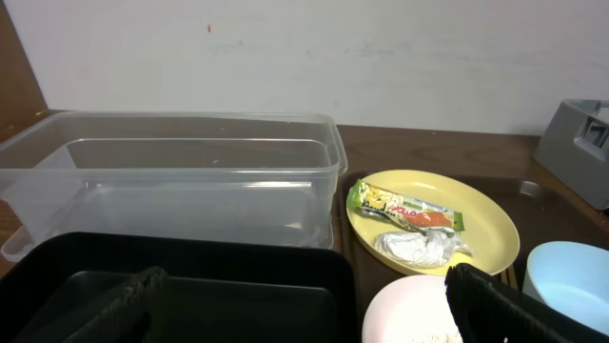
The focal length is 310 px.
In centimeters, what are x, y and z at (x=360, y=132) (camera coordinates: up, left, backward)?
(7.4, -10.0, -58.0)

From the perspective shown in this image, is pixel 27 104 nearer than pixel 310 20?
No

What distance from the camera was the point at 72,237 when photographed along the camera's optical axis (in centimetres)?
27.4

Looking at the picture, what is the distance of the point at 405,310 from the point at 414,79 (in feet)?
1.419

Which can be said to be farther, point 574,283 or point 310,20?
point 310,20

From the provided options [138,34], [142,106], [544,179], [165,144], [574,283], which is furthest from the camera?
[142,106]

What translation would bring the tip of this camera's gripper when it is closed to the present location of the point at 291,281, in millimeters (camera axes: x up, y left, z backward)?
(-67, 13, -190)

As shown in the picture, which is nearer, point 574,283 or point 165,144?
point 574,283

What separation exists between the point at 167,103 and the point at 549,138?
67.0cm

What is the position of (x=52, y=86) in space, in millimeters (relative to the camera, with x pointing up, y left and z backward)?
(163, 483, -581)

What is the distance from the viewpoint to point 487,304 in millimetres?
76

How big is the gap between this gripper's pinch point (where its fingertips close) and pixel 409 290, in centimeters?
17.6

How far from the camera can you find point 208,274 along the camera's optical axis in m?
0.285

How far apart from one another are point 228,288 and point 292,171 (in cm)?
12.1

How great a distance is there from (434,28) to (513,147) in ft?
0.844

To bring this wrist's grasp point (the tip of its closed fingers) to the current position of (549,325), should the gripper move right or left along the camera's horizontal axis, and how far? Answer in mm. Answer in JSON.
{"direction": "right", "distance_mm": 48}

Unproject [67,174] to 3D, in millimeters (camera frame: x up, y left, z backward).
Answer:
(-2, 203, -258)

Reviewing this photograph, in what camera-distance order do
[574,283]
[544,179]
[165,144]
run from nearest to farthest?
[574,283]
[165,144]
[544,179]

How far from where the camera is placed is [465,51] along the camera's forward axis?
0.531m

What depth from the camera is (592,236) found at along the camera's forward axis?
35.7cm

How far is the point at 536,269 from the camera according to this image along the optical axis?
0.896ft

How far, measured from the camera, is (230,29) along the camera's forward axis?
1.704 ft

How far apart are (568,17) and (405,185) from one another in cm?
40.9

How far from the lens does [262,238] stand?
1.040 feet

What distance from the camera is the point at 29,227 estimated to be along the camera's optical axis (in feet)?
0.976

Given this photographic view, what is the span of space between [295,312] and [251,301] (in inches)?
1.55

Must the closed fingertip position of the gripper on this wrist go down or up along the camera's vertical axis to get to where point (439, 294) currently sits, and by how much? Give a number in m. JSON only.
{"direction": "down", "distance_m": 0.063}
